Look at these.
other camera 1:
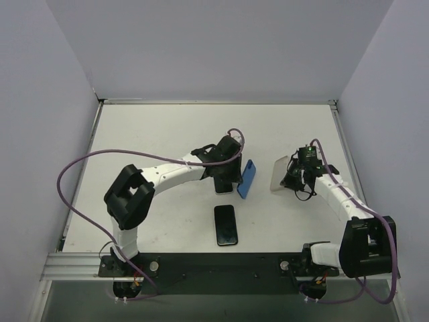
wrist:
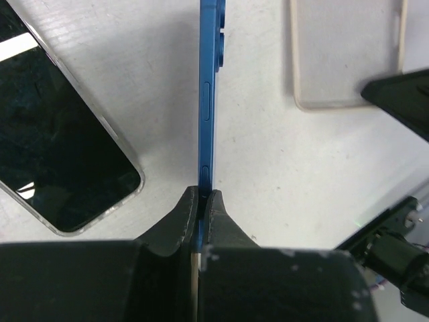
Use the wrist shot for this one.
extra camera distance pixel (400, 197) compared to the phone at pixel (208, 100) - 0.28 metres
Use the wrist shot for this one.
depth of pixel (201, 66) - 0.11 metres
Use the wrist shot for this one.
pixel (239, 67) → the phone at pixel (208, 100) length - 0.11 metres
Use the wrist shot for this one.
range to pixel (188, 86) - 0.20 metres
